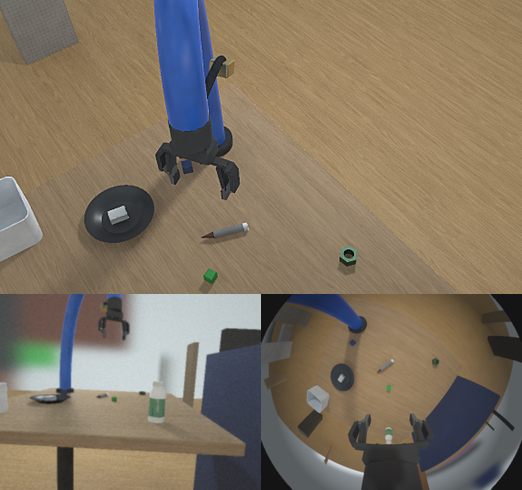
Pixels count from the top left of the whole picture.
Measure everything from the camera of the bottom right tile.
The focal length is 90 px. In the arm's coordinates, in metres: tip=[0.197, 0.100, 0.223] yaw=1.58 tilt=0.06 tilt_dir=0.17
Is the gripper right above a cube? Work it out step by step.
Cube: pixel (389, 387)
Where the gripper would land: (389, 382)
Offset right in the picture ~ -0.002 m
Offset up in the picture ~ -0.020 m
Picture right, in the arm's axes = (cos(yaw), sin(yaw)) = (cos(1.58), sin(1.58)) = (-0.009, 1.000)
Picture up, in the arm's axes = (-sin(yaw), cos(yaw)) = (-1.000, -0.009)
Move = offset right * picture right + offset up * picture up = -0.002 * (-0.009, 1.000) + (-0.020) * (-1.000, -0.009) = (0.020, -0.002) m
Target = tip + move = (0.197, 0.100) + (0.020, -0.002) = (0.217, 0.098) m
Length of the move = sqrt(0.020**2 + (-0.002)**2) = 0.02010 m
Lined up (within 0.02 m)? 0.02010 >= 0.02, so no
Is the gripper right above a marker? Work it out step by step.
Marker: pixel (385, 365)
Where the gripper would land: (389, 382)
Offset right in the picture ~ -0.014 m
Offset up in the picture ~ 0.083 m
Picture right, in the arm's axes = (cos(yaw), sin(yaw)) = (cos(1.58), sin(1.58)) = (-0.009, 1.000)
Picture up, in the arm's axes = (-sin(yaw), cos(yaw)) = (-1.000, -0.009)
Move = offset right * picture right + offset up * picture up = -0.014 * (-0.009, 1.000) + 0.083 * (-1.000, -0.009) = (-0.083, -0.015) m
Target = tip + move = (0.197, 0.100) + (-0.083, -0.015) = (0.114, 0.085) m
Length of the move = sqrt((-0.083)**2 + (-0.015)**2) = 0.084 m
Lined up (within 0.02 m)? 0.084 >= 0.02, so no
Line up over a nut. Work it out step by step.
Nut: pixel (437, 361)
Where the gripper would land: (389, 382)
Offset right in the picture ~ 0.240 m
Offset up in the picture ~ 0.113 m
Picture right, in the arm's axes = (cos(yaw), sin(yaw)) = (cos(1.58), sin(1.58)) = (-0.009, 1.000)
Picture up, in the arm's axes = (-sin(yaw), cos(yaw)) = (-1.000, -0.009)
Move = offset right * picture right + offset up * picture up = 0.240 * (-0.009, 1.000) + 0.113 * (-1.000, -0.009) = (-0.115, 0.239) m
Target = tip + move = (0.197, 0.100) + (-0.115, 0.239) = (0.082, 0.339) m
Length of the move = sqrt((-0.115)**2 + 0.239**2) = 0.265 m
Lined up before moving (within 0.02 m)? 0.265 >= 0.02, so no
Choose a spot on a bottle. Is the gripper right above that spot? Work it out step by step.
Bottle: pixel (389, 435)
Where the gripper would land: (389, 382)
Offset right in the picture ~ -0.007 m
Offset up in the picture ~ -0.296 m
Picture right, in the arm's axes = (cos(yaw), sin(yaw)) = (cos(1.58), sin(1.58)) = (-0.009, 1.000)
Picture up, in the arm's axes = (-sin(yaw), cos(yaw)) = (-1.000, -0.009)
Move = offset right * picture right + offset up * picture up = -0.007 * (-0.009, 1.000) + (-0.296) * (-1.000, -0.009) = (0.296, -0.004) m
Target = tip + move = (0.197, 0.100) + (0.296, -0.004) = (0.493, 0.096) m
Length of the move = sqrt(0.296**2 + (-0.004)**2) = 0.296 m
Lined up (within 0.02 m)? 0.296 >= 0.02, so no
